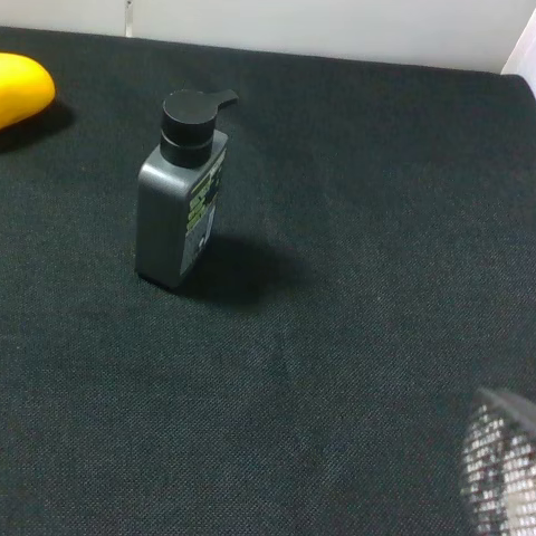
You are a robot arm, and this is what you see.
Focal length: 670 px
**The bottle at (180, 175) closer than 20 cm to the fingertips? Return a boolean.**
false

